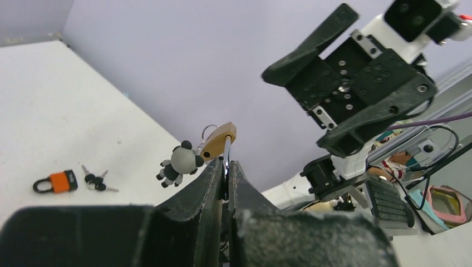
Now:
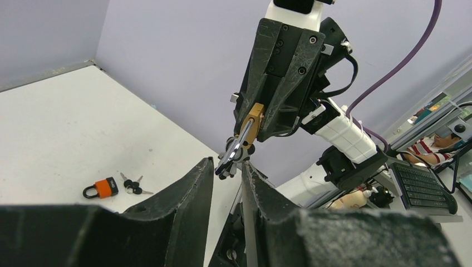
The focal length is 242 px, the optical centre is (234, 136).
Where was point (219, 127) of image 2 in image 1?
[195, 124]
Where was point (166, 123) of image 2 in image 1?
[139, 114]
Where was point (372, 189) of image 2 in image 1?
[338, 199]
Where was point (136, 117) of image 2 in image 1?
[105, 105]
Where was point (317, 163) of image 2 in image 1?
[301, 174]
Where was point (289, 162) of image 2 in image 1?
[264, 166]
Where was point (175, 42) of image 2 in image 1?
[157, 28]
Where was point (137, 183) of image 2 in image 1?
[101, 178]
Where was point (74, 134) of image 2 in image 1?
[28, 116]
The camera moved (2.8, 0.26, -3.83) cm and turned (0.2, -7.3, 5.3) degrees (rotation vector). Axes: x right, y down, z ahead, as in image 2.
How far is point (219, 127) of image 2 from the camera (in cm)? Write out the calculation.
Same point in image 1: (195, 124)
Lens distortion: small
Corrected for the turn = (195, 124) rotated by (-0.2, 7.3, -5.3) degrees = (225, 127)
Disparity in x = 225 - 219 = 6 px, too small to triangulate
Depth ≈ 92.9 cm
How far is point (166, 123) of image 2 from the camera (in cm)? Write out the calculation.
Same point in image 1: (139, 114)
Lens distortion: small
Corrected for the turn = (139, 114) rotated by (-0.2, 7.3, -5.3) degrees = (172, 123)
Disparity in x = 172 - 166 = 6 px, too small to triangulate
Depth ≈ 88.8 cm
